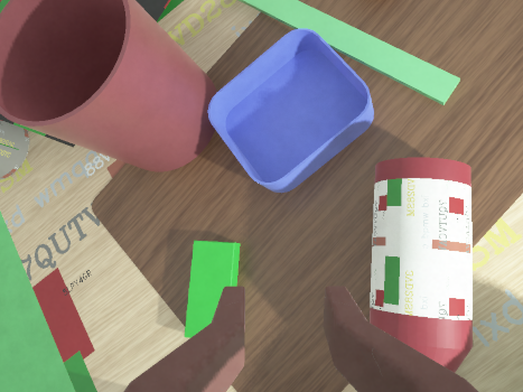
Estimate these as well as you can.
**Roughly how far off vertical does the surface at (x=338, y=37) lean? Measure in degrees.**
90

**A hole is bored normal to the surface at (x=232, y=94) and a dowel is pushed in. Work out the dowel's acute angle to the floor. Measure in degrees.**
0

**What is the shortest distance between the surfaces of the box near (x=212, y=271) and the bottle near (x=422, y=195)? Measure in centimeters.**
11.9

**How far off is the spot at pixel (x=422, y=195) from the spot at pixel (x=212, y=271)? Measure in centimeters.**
19.3

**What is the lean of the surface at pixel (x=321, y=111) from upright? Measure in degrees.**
90

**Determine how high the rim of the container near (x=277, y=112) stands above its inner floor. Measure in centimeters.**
3.8

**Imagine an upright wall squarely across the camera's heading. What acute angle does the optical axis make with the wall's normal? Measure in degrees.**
70

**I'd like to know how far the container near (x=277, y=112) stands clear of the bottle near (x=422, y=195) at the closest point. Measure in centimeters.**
3.8

